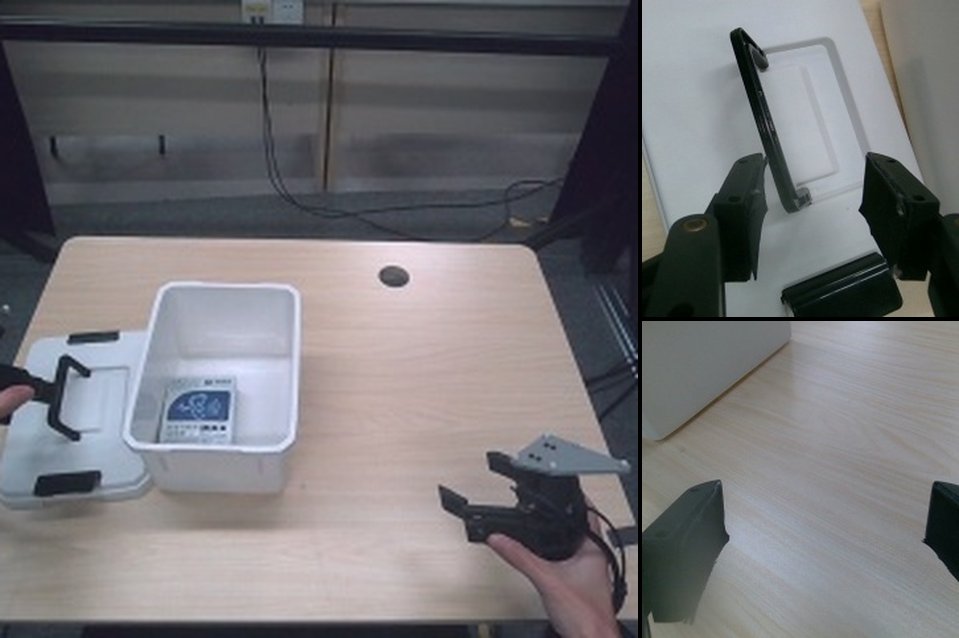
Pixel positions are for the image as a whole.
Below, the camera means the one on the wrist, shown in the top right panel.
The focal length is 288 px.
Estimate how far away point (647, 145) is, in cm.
17.5
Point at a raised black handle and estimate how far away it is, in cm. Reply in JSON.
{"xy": [765, 124], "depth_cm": 14.9}
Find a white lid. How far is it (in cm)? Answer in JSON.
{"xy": [686, 99], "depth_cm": 18.2}
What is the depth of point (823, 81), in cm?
20.6
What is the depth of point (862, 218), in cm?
19.3
